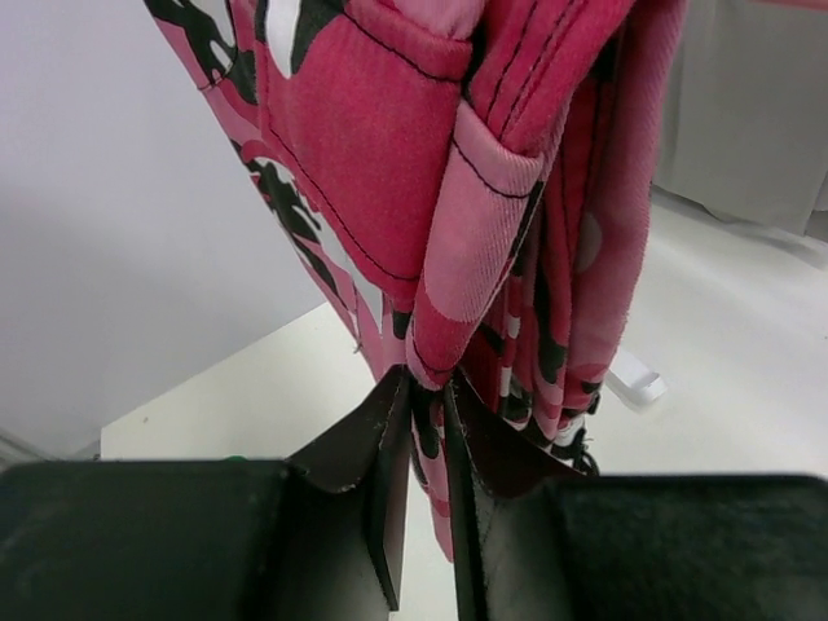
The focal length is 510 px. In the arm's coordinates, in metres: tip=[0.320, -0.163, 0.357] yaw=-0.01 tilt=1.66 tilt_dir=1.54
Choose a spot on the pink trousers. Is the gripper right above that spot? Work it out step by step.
Pink trousers: at (440, 220)
Going straight down, the gripper lands at: (423, 376)
Gap right in the image: about 0.021 m
Gap up in the image: about -0.007 m (measured in the arm's xy plane; from this camera angle, the point appears above the landing spot)
Image right, in the arm's axes = (cos(yaw), sin(yaw)) = (cos(-0.01), sin(-0.01)) = (1.000, -0.010)
Image up, in the arm's axes = (-sin(yaw), cos(yaw)) = (0.010, 1.000)
Move = gap right * image right + gap up * image up = 0.021 * (1.000, -0.010) + (-0.007) * (0.010, 1.000) = (0.021, -0.007) m
Goal = tip + move = (0.320, -0.163) + (0.021, -0.007) = (0.341, -0.170) m
Length of the move = sqrt(0.021^2 + (-0.007)^2) = 0.022 m
Lined up (within 0.02 m)? 0.022 >= 0.02, so no
